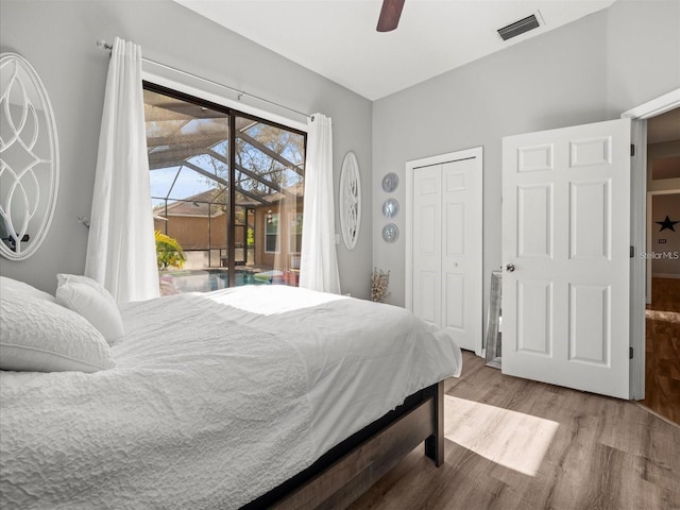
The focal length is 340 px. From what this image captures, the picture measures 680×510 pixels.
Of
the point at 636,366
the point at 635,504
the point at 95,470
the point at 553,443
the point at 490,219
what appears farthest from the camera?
the point at 490,219

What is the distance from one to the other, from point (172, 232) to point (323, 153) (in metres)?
1.68

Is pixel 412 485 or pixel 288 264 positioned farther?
pixel 288 264

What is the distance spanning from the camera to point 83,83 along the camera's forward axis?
7.18 ft

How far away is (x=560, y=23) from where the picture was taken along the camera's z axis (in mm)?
2883

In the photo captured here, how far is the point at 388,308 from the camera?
176cm

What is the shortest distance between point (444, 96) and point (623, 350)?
2.83m

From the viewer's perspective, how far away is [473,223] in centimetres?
350

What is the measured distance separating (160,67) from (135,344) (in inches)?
86.3

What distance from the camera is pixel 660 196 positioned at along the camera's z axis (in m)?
6.34

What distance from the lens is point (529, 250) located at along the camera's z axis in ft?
9.37

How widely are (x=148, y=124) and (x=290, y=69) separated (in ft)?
4.99

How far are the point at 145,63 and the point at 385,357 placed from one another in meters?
2.56

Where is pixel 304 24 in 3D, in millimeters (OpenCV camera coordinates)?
(-298, -1924, 2879)

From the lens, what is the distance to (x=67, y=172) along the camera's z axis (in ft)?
7.01

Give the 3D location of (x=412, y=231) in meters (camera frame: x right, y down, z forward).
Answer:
(0.85, -0.28, 4.02)

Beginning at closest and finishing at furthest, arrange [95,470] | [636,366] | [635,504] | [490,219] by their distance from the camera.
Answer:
[95,470]
[635,504]
[636,366]
[490,219]

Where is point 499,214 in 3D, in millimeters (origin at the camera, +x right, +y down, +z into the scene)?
(1534, -392, 3301)

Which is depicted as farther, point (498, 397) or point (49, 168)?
point (498, 397)

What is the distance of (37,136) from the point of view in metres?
2.02

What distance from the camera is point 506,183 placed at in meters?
2.95

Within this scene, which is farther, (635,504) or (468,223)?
(468,223)

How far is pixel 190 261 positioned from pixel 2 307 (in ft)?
7.04
